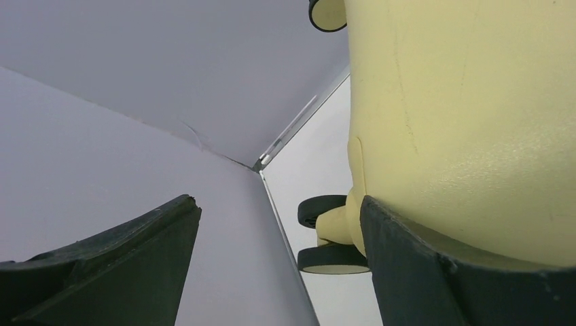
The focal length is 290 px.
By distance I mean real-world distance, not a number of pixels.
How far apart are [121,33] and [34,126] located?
0.170 metres

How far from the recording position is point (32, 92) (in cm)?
40.1

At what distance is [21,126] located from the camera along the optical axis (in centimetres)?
35.3

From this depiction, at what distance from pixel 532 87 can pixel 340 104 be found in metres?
0.437

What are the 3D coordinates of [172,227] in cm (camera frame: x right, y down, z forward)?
(-4.6, 2.4, 11.8)

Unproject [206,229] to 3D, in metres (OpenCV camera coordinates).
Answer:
(-0.120, 0.094, 0.443)

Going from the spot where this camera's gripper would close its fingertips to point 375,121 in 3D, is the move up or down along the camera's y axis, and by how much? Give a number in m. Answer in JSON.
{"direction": "up", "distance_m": 0.038}

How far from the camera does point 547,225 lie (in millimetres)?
90

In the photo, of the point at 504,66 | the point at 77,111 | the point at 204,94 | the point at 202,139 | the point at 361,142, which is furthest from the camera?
the point at 202,139

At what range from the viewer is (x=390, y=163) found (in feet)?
0.416

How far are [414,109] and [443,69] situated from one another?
0.060 feet

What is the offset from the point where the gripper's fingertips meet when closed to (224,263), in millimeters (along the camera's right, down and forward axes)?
(-83, 121, 271)

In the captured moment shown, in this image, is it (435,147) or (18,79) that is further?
(18,79)

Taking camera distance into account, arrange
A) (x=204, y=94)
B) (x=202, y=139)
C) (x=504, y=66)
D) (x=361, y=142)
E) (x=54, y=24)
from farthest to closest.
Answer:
(x=202, y=139), (x=204, y=94), (x=54, y=24), (x=361, y=142), (x=504, y=66)

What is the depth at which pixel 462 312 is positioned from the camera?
6.1 centimetres

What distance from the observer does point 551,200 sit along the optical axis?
0.293ft

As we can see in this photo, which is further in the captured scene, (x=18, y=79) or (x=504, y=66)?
(x=18, y=79)

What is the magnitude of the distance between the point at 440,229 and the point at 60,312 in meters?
0.116

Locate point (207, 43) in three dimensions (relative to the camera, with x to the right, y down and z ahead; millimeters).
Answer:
(-125, -196, 464)

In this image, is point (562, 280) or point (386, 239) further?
point (386, 239)

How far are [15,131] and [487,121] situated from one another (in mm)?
461

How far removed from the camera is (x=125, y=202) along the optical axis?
0.379 m

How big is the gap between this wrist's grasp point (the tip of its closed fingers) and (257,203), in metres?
0.442

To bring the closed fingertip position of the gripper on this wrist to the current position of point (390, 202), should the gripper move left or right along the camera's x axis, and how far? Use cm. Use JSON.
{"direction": "right", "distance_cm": 4.9}

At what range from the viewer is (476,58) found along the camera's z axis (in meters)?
0.108

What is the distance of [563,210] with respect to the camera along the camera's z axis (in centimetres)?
8.7

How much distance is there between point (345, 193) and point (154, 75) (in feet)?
1.170
